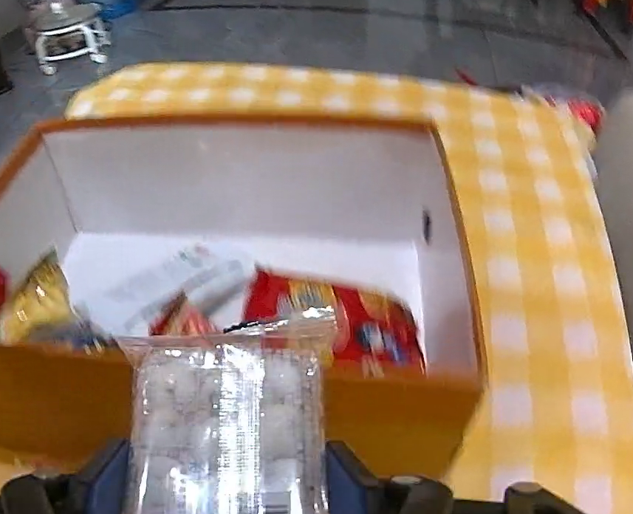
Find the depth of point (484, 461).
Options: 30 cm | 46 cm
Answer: 30 cm
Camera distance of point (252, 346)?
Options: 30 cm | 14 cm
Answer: 14 cm
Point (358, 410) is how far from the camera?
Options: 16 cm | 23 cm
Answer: 23 cm
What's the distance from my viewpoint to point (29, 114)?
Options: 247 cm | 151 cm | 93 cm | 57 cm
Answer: 151 cm
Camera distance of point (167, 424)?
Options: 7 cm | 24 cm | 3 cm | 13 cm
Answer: 13 cm
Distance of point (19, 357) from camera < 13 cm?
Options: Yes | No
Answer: No
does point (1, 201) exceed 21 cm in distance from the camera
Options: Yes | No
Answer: Yes
